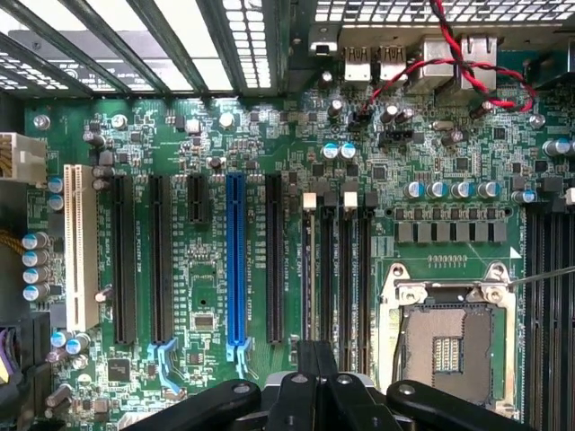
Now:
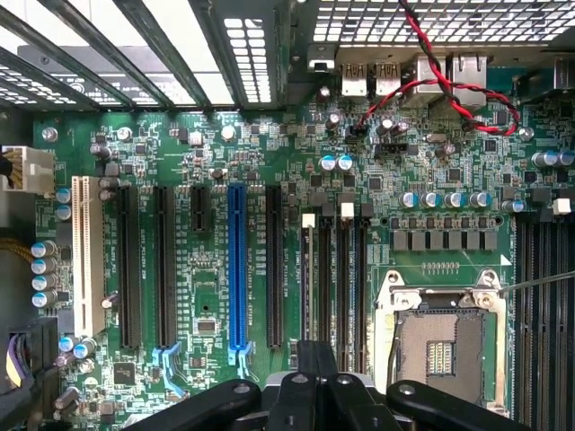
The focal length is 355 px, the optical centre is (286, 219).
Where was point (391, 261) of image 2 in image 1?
[396, 254]
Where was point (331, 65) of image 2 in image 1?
[334, 48]
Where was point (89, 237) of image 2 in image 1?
[82, 228]
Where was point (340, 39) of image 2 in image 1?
[343, 18]
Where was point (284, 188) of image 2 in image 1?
[284, 177]
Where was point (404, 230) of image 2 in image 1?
[410, 221]
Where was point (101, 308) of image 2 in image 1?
[95, 302]
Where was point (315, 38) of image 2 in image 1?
[317, 17]
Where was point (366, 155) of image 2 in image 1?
[369, 144]
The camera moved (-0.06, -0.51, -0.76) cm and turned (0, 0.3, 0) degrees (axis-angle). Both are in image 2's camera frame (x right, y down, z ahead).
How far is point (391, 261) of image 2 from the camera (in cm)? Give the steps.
Same point in image 1: (396, 254)
Lens distortion: small
Corrected for the turn = (396, 254) rotated by (0, -0.3, 0) degrees = (394, 254)
Shift in y = 254 − 261 = -7 px, too small to triangulate
Depth ≈ 20.4 cm
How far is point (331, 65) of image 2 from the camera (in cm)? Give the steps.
Same point in image 1: (334, 48)
Lens distortion: small
Corrected for the turn = (334, 48) rotated by (0, -0.3, 0) degrees = (332, 48)
Shift in y = 48 − 65 = -17 px
Pixels from centre = 48 − 219 = -171 px
Depth = (focal length × move down − pixels from centre × move ahead) / shift = (355 × (-0.51) − (-171) × (-0.76)) / (-17) = (-181.05 − 129.96) / (-17) = -311.01 / (-17) = 18.3 cm
